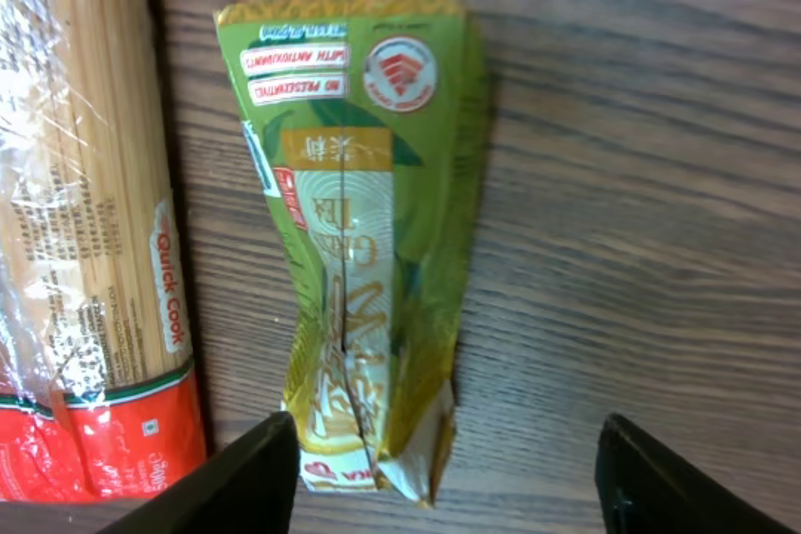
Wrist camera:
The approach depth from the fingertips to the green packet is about 3.0 centimeters.
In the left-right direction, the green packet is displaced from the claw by 1.7 centimeters left.
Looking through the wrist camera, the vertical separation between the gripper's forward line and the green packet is 6.6 centimeters up.
